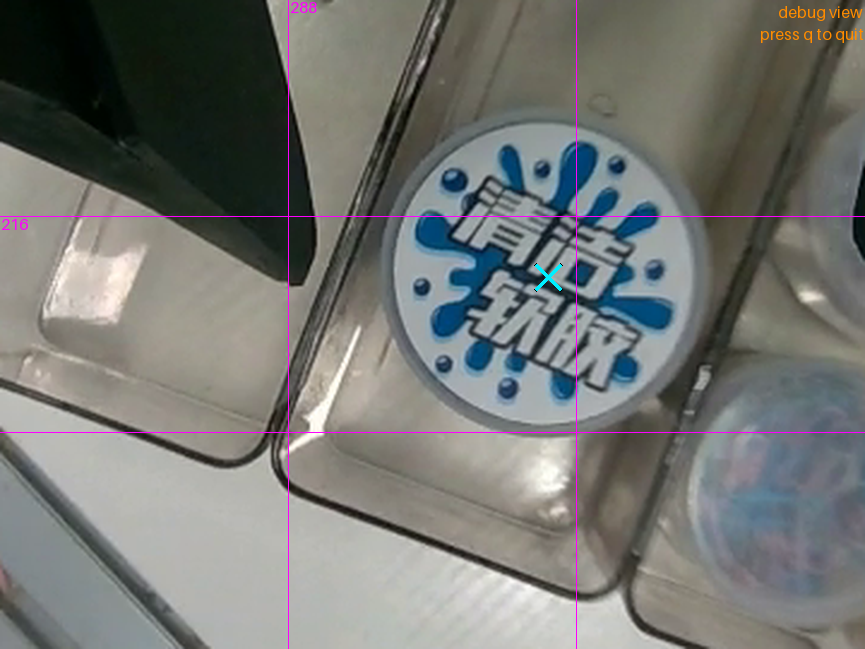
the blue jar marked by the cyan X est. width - 6cm
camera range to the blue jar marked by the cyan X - 18cm
